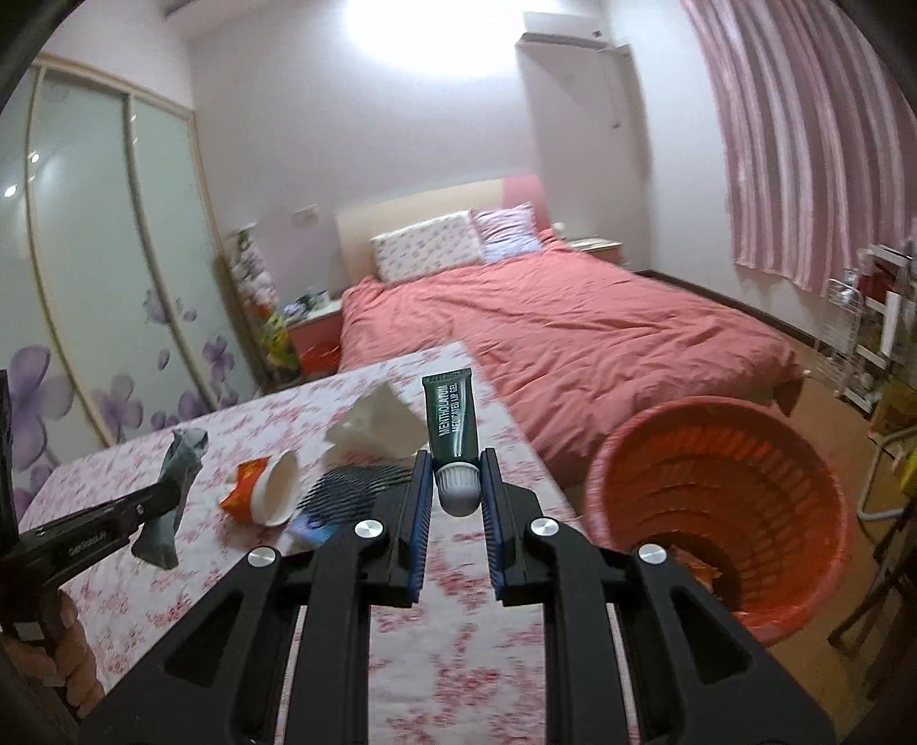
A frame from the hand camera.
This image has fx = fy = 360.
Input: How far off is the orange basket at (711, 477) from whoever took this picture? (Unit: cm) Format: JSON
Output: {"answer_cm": 32.3}
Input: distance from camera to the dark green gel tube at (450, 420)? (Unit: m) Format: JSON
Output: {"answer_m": 0.127}
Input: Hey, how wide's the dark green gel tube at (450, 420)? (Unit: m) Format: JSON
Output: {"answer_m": 0.016}
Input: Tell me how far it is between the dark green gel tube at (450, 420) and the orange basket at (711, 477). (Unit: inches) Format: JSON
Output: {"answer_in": 14.5}
